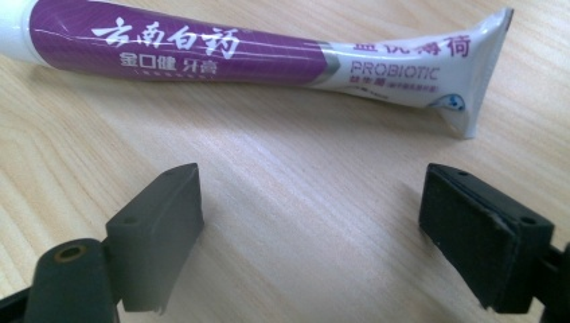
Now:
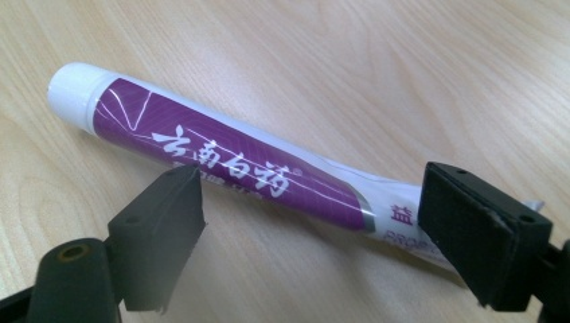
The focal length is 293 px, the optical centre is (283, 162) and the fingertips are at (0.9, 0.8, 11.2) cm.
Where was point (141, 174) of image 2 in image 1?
[99, 99]
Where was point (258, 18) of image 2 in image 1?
out of view
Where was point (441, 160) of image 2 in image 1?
[407, 31]
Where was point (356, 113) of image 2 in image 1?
[311, 8]
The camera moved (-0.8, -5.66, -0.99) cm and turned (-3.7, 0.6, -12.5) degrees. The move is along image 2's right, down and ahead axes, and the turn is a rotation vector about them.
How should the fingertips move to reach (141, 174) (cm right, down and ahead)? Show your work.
Match in image 1: (99, 99)
Lens distortion: small
With the camera's turn undone = (99, 99) rotated by (3.7, -0.6, 12.5) degrees = (111, 39)
Shift in y = 39 - 174 = -135 px
Pixels from centre = 39 - 162 = -123 px
Depth = (focal length * move down - pixels from centre * move ahead) / shift = (293 * (-5.66) - (-123) * (-0.99)) / (-135) = (-1658.38 - 121.77) / (-135) = -1780.15 / (-135) = 13.2 cm
Right of the camera = (x - centre x) * depth / focal length = (141 - 283) * 13.2 / 293 = -6.4 cm
Down from the camera = (y - centre y) * depth / focal length = (174 - 162) * 13.2 / 293 = 0.5 cm
From the fingertips = (right, down, depth) - fingertips = (-6.4, 0.5, 13.2) - (0.9, 0.8, 11.2) = (-7.3, -0.3, 2.0) cm
Between the fingers? no
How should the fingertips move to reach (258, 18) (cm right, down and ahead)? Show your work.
Match in image 1: out of view, so can't triangulate
Depth by eye ≈ 16.5 cm
Right of the camera = (x - centre x) * depth / focal length = (258 - 283) * 16.5 / 293 = -1.4 cm
Down from the camera = (y - centre y) * depth / focal length = (18 - 162) * 16.5 / 293 = -8.1 cm
From the fingertips = (right, down, depth) - fingertips = (-1.4, -8.1, 16.5) - (0.9, 0.8, 11.2) = (-2.3, -8.9, 5.3) cm
Between the fingers? no
